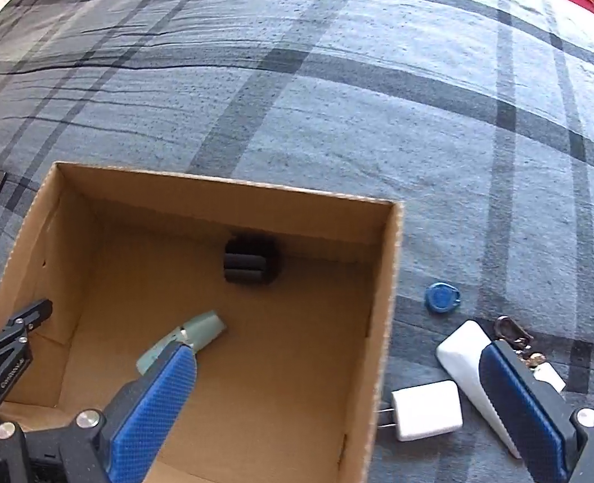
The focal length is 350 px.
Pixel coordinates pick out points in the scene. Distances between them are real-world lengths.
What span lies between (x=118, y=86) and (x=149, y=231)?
0.30m

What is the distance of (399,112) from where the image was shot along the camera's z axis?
15.06 inches

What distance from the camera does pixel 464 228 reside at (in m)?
0.31

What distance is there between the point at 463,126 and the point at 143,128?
40.7cm

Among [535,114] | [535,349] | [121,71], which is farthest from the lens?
[121,71]

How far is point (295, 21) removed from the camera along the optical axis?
0.48 m

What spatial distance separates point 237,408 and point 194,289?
0.371 feet

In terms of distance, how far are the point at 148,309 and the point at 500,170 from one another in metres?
0.40

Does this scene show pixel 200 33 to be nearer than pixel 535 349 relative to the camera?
No

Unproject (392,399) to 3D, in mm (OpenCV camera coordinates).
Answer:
(73, 126, 247)

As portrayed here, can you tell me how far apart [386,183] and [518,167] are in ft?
0.55

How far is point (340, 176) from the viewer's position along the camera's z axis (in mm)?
346

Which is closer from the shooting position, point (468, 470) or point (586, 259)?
point (468, 470)

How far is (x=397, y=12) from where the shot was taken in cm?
48.0

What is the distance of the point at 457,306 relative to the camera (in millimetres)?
282

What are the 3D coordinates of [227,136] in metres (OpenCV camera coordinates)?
(-0.082, -0.120, 0.384)

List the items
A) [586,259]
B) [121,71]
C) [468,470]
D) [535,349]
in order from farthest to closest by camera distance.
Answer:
[121,71] > [586,259] > [535,349] > [468,470]

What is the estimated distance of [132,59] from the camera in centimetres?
49.5

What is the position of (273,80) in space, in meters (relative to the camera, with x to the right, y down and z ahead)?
(-0.035, -0.209, 0.418)

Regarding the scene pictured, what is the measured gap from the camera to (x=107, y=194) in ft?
0.90

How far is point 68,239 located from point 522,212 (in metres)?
0.47

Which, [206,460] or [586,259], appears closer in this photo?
[206,460]

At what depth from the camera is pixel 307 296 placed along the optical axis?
11.66 inches
